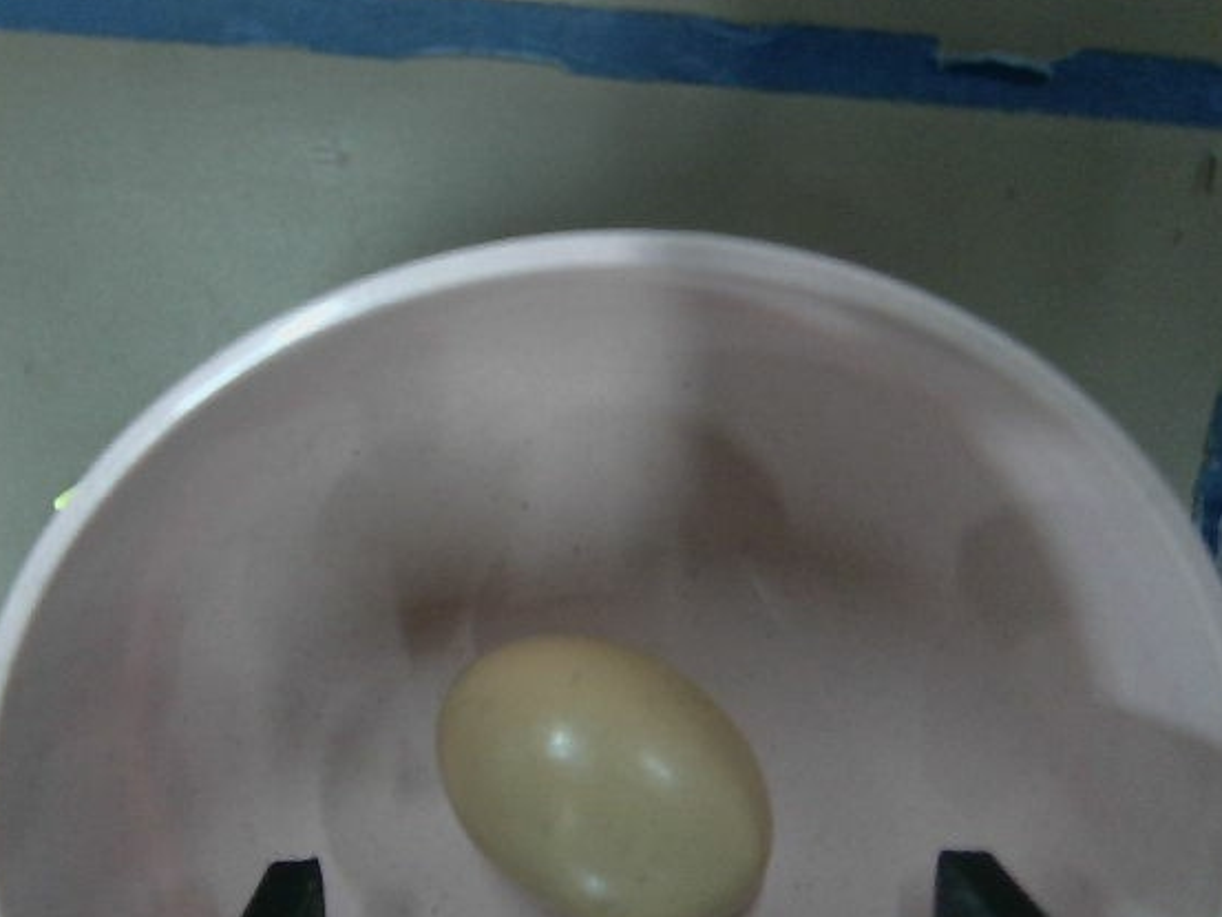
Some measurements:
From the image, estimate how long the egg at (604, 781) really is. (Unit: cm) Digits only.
5.7

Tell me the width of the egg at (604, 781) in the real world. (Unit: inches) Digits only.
1.6

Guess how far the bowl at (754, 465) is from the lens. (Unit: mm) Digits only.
164

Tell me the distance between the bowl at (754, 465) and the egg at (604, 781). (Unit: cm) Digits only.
5.5

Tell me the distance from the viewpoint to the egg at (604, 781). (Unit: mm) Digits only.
153

